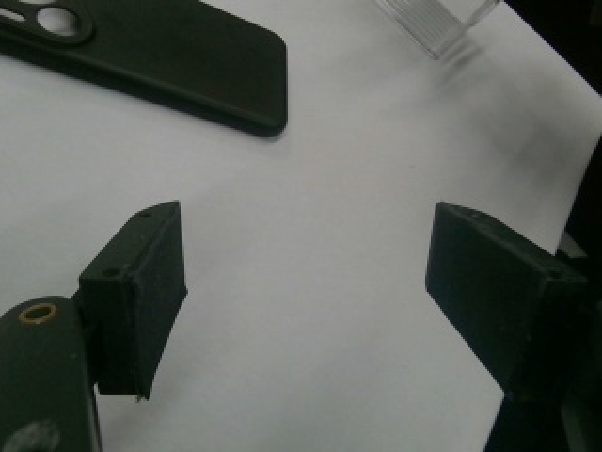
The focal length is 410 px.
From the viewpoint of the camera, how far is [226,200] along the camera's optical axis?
18.4cm

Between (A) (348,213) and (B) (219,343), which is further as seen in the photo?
(A) (348,213)

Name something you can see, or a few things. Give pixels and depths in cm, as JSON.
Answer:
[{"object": "black case", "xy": [121, 51], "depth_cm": 18.0}]

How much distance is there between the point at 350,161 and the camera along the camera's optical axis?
237mm

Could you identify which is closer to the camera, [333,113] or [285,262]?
[285,262]

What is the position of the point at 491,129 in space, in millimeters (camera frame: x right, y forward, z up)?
(151, 338, 77)

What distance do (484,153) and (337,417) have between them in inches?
9.15

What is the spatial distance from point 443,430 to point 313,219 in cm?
11.2

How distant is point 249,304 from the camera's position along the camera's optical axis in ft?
0.550

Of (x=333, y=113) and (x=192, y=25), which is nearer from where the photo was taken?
(x=192, y=25)

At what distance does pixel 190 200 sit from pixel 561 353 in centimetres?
14.1

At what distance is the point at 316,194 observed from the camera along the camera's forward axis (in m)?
0.213

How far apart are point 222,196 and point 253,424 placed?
0.095 m

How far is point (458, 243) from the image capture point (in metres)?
0.097

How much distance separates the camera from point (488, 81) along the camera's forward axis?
1.224ft

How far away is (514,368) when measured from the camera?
3.11 inches

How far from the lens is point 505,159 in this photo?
0.326 m

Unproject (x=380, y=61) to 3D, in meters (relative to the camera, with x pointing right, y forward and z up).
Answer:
(0.058, 0.303, 0.120)
